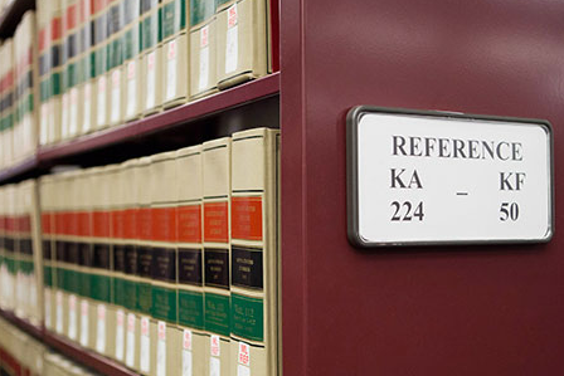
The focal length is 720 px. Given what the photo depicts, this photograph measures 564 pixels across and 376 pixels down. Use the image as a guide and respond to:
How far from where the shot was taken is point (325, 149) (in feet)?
2.39

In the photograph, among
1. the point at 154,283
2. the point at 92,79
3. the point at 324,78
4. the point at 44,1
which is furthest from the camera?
the point at 44,1

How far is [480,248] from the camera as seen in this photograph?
815mm

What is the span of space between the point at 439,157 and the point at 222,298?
0.34m

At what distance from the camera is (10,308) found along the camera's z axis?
2042 millimetres

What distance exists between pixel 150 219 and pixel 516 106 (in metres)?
0.60

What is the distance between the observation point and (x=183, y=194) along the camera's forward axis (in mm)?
1046

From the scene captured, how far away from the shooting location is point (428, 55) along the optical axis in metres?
0.79

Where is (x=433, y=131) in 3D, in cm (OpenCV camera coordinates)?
(16, -6, 78)

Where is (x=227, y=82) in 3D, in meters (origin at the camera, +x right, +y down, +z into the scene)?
(-0.07, -0.13, 0.91)

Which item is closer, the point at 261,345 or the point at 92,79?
the point at 261,345

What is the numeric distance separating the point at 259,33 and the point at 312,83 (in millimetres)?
167

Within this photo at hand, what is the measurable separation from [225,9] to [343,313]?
1.38 ft

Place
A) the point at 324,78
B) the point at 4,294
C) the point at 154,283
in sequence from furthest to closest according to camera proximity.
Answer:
the point at 4,294 > the point at 154,283 > the point at 324,78

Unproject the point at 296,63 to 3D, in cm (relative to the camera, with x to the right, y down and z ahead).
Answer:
(1, -13, 73)

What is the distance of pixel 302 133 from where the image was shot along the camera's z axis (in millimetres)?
718

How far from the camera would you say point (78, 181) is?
1.47 m

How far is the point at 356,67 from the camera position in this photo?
29.3 inches

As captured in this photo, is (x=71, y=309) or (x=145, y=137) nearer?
(x=145, y=137)

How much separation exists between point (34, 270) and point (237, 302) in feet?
3.43

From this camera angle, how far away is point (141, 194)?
1193 millimetres

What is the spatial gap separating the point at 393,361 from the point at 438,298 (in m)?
0.09

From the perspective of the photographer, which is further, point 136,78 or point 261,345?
point 136,78
